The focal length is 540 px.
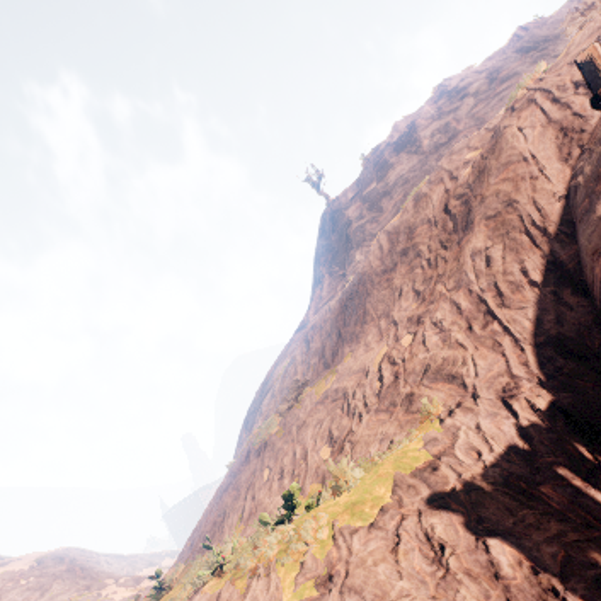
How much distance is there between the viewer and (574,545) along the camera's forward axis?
15.5 feet

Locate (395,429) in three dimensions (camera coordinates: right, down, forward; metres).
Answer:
(1.41, 1.94, 7.84)

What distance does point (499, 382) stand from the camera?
740 cm

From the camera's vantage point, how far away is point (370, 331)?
1269 centimetres

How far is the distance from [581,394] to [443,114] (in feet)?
109

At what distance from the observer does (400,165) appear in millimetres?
37456

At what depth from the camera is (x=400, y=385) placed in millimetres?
8796

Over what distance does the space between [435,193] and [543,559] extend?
944 cm

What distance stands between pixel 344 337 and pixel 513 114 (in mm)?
6177

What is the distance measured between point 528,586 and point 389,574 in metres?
1.18

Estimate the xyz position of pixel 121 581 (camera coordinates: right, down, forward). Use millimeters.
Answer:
(-18739, 29495, 52699)

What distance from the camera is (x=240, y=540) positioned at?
7.95m

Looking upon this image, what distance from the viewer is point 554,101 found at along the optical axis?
31.4 feet

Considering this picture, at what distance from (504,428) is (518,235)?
353 centimetres

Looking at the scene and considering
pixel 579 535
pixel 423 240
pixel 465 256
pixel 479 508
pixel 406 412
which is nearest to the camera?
pixel 579 535

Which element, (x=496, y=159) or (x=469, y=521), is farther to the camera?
(x=496, y=159)

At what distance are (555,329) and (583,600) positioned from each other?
4.28m

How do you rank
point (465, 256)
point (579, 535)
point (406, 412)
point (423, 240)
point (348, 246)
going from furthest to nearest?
point (348, 246), point (423, 240), point (465, 256), point (406, 412), point (579, 535)

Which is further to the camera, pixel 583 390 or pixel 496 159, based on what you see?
pixel 496 159

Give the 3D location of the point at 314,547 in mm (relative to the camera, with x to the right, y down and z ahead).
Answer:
(148, 2562, 5289)

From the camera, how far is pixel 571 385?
7018 mm

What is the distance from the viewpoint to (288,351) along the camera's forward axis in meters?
33.9

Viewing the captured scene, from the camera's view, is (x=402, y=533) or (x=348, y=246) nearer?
(x=402, y=533)
